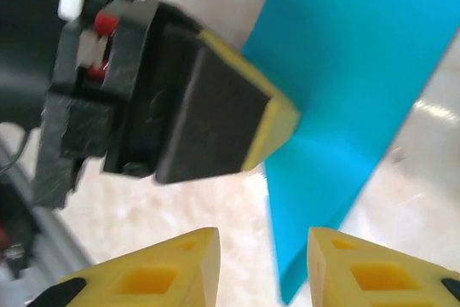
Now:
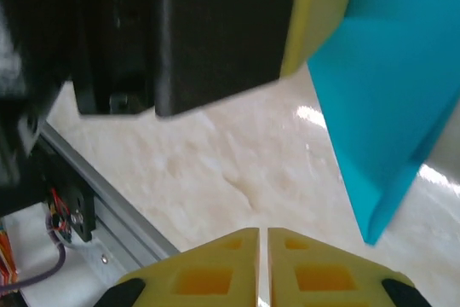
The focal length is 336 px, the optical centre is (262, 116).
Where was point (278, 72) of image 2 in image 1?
[240, 167]
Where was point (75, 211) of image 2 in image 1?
[10, 247]
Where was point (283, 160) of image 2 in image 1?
[231, 226]
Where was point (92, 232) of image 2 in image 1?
[21, 271]
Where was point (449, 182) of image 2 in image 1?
hidden
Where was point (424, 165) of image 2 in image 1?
hidden
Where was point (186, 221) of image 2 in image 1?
hidden
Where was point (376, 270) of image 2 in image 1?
on the gripper
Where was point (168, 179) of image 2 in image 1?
[126, 227]
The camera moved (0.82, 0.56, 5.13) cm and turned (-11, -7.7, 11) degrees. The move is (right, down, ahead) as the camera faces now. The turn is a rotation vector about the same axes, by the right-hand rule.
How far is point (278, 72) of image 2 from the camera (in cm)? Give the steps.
Match in image 1: (240, 167)
Lens distortion: small
With the camera's turn undone = (240, 167) rotated by (11, 7.7, -11) degrees = (289, 101)
Shift in y = 101 - 72 = 29 px
Pixels from centre = 101 - 116 = -15 px
Depth = (focal length * move down - pixels from centre * move ahead) / shift = (336 * 0.56 - (-15) * 5.13) / 29 = (188.16 - (-76.95)) / 29 = 265.11 / 29 = 9.1 cm
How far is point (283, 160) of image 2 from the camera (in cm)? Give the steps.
Match in image 1: (231, 226)
Lens distortion: small
With the camera's turn undone = (231, 226) rotated by (11, 7.7, -11) degrees = (291, 158)
Shift in x = 291 - 283 = 8 px, too small to triangulate
Depth by eye: about 15.4 cm
